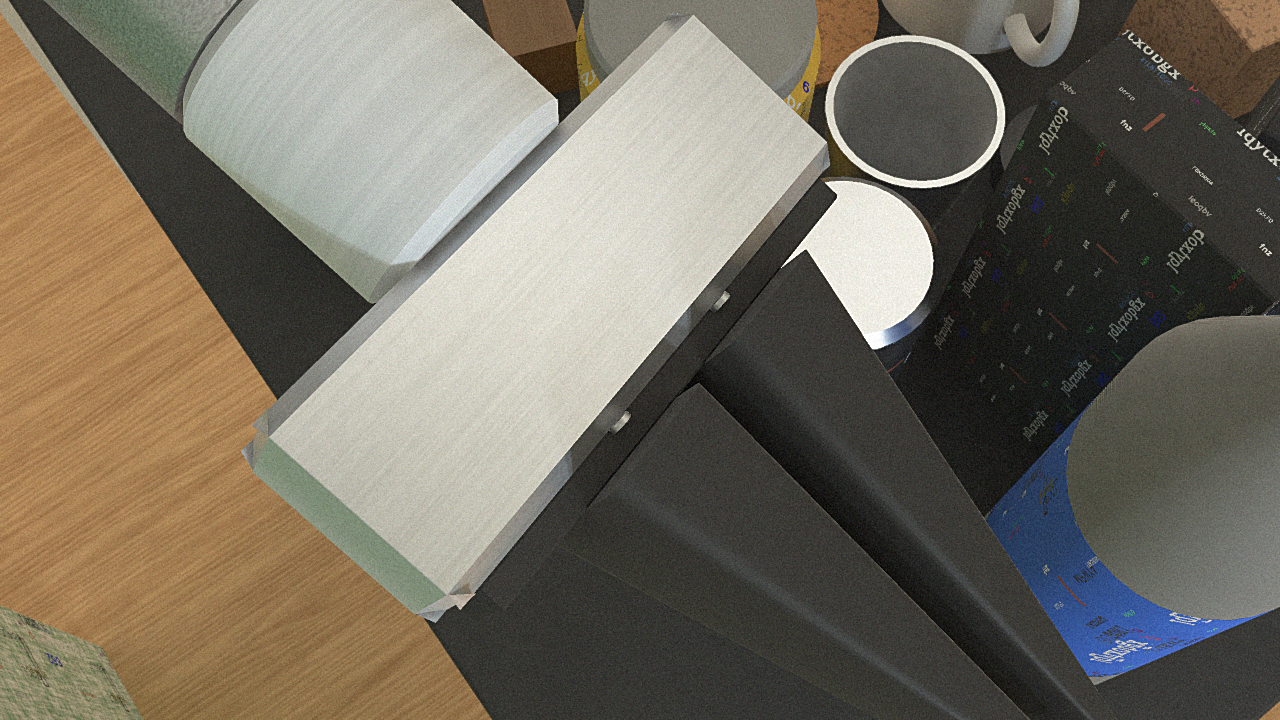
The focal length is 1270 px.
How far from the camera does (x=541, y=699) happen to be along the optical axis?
1.610 ft

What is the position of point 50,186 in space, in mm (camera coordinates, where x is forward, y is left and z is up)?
(1614, 750, 221)

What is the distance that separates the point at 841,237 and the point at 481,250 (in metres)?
0.222

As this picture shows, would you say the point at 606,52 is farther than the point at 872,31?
No

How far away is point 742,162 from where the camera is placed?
0.845 feet

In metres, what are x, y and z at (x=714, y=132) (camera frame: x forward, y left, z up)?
(0.257, -0.015, 0.046)

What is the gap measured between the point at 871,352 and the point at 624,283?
0.050m

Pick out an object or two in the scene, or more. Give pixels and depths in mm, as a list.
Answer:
- box (1109, 238): 396 mm

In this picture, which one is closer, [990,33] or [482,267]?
[482,267]

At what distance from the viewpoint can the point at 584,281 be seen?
0.235m

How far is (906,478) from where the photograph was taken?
0.244 metres

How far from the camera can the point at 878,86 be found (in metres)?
0.528

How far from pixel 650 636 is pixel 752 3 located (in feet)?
0.795

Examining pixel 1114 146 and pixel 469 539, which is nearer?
pixel 469 539

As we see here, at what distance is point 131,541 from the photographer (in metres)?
1.439

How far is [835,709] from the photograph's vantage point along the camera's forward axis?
0.488 meters

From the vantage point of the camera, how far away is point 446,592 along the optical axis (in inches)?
8.19

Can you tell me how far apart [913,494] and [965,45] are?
1.328ft
